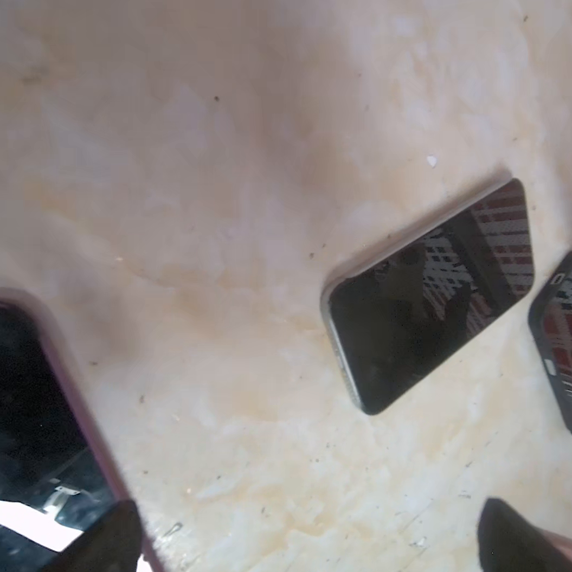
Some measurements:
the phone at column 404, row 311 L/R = right
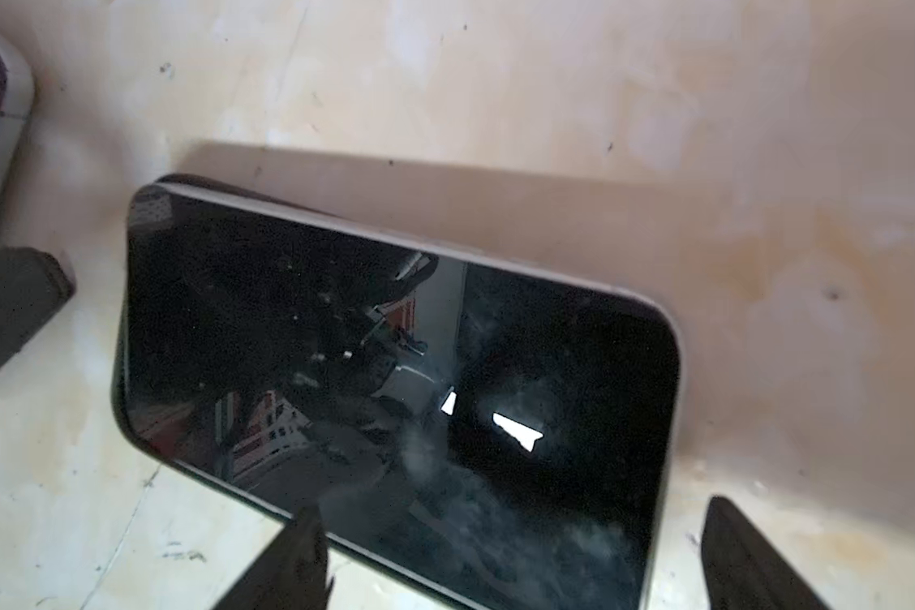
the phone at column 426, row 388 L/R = left
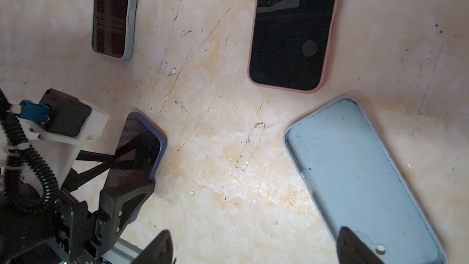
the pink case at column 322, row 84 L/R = right
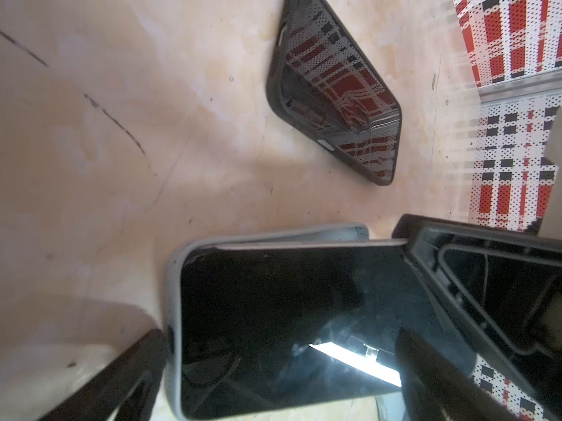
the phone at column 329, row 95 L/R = right
